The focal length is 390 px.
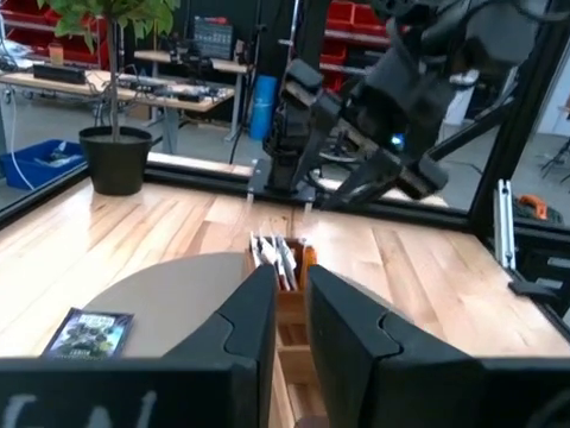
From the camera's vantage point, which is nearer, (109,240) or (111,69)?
(109,240)

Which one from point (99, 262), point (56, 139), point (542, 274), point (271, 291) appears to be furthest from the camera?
point (56, 139)

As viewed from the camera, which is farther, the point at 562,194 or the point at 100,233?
the point at 562,194

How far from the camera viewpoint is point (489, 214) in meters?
0.69

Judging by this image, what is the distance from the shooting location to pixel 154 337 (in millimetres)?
362

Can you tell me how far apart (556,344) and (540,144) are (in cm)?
521.3

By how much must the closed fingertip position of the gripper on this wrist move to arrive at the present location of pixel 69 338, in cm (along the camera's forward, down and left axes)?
(22.2, 9.3, 19.7)

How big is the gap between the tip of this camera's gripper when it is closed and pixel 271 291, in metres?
0.02

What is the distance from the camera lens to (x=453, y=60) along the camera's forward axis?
1.090 feet

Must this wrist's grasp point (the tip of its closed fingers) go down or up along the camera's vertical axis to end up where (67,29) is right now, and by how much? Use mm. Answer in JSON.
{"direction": "up", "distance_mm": 294}

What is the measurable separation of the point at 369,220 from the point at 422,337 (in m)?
0.65

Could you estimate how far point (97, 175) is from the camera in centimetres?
61.3

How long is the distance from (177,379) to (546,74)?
73.6 centimetres

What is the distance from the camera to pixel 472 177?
3.69 metres

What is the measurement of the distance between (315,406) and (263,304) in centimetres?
27.5

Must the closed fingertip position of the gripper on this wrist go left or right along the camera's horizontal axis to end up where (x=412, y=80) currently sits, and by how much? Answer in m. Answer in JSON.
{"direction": "right", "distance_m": 0.105}

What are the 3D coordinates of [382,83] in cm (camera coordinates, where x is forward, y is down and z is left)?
(34.1, -11.3, -8.4)

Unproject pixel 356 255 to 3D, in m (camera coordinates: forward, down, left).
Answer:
(0.580, 0.061, -0.105)

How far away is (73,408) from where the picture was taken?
3.3 cm

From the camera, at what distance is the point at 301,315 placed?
0.40 m

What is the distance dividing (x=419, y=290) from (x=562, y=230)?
419 millimetres

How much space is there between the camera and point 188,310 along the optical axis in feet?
1.33

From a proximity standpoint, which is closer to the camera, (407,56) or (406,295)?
(407,56)

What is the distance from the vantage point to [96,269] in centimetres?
44.4

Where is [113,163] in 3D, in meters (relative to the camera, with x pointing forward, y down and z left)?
(0.601, -0.081, 0.278)

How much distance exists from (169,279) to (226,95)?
6.258 feet

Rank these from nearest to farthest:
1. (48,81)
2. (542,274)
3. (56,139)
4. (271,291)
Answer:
(271,291), (542,274), (48,81), (56,139)
